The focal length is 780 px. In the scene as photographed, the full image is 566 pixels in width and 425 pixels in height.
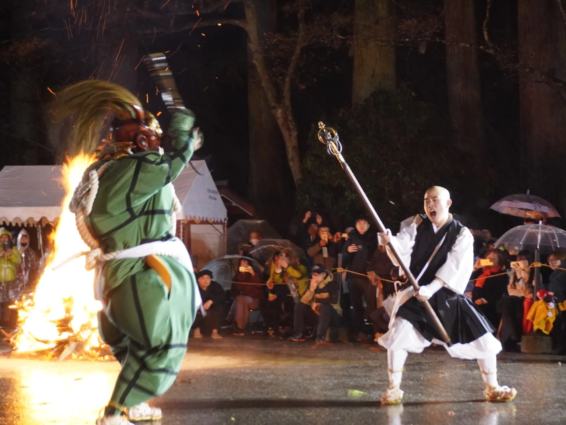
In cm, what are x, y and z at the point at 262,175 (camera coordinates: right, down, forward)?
(-51, -92, 1964)

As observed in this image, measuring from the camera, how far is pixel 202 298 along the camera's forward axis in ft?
38.2

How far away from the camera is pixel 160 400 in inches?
250

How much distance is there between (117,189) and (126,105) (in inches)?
29.3

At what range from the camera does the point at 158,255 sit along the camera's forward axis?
5145 mm

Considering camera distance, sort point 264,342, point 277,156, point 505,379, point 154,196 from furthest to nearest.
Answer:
point 277,156
point 264,342
point 505,379
point 154,196

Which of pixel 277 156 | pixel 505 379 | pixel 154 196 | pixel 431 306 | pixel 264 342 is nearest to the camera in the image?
pixel 154 196

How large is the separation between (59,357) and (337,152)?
4444 millimetres

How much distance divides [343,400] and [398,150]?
812cm

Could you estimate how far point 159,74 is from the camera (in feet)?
17.7

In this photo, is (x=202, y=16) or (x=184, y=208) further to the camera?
(x=202, y=16)

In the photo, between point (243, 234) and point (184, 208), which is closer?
point (184, 208)

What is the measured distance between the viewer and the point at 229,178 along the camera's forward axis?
24.8 meters

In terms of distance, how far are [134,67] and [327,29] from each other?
5029 millimetres

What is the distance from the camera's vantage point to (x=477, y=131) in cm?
1620

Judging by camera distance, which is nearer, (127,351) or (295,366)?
(127,351)

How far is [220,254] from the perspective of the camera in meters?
15.6

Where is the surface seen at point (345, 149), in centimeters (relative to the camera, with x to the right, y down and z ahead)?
(114, -114, 1416)

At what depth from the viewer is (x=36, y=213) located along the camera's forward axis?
12.6m

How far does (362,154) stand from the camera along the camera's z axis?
13953mm

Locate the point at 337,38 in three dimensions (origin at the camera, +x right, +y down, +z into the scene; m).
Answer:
(1.06, -3.42, 15.30)

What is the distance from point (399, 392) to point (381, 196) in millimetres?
8023

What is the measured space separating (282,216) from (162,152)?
14298 millimetres
